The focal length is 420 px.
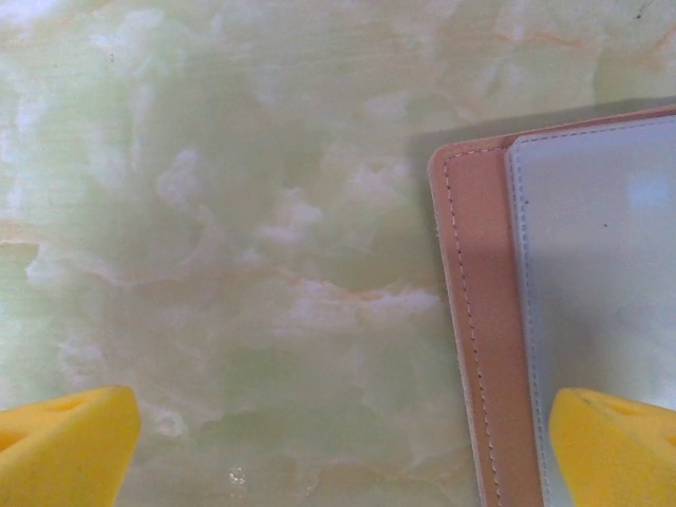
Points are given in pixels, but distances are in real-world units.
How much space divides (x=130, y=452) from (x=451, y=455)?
2.95 inches

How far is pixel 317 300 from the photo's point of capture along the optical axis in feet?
0.340

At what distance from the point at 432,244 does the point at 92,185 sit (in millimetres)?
88

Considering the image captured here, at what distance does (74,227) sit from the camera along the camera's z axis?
106 mm

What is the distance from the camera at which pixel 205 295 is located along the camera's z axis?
0.105 metres

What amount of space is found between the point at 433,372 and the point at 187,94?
94 mm

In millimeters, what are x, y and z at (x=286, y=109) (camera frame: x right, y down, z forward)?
(-13, -36, 104)

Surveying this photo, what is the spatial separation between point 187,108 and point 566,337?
0.356 feet

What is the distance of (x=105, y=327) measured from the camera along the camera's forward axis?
0.347 ft

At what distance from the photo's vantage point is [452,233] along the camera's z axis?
0.325ft

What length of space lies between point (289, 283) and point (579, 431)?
70mm

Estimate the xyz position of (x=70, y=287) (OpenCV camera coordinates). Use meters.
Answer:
(-0.069, 0.009, 0.106)

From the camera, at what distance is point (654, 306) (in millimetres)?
94

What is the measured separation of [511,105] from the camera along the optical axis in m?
0.102

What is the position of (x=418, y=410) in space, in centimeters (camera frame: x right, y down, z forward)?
(2.0, 3.9, 10.2)

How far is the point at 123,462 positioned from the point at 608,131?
0.128 m

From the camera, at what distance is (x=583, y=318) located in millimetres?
96

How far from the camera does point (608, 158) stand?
91 millimetres
